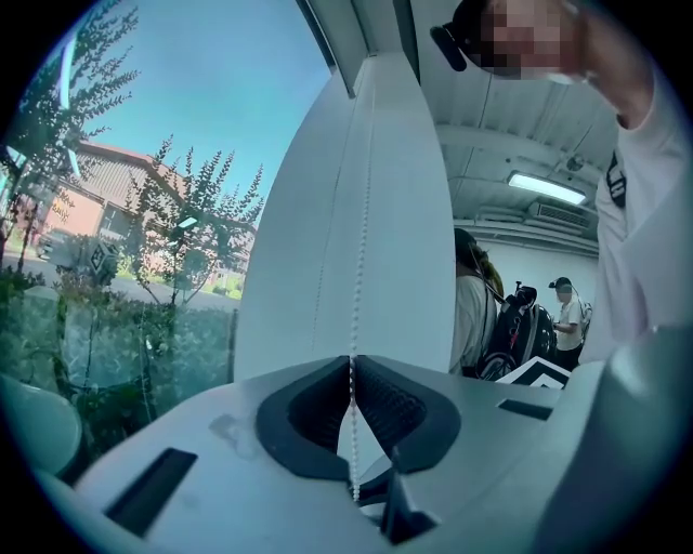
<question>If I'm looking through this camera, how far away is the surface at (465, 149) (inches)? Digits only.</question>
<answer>52.4</answer>
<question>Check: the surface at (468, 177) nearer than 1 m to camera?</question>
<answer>Nope</answer>
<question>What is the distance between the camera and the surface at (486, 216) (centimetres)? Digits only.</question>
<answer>207.7</answer>
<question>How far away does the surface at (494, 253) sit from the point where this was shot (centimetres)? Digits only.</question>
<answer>234.6</answer>
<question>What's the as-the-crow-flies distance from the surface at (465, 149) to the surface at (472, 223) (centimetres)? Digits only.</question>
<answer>117.0</answer>
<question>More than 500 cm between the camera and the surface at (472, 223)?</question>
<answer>Nope</answer>
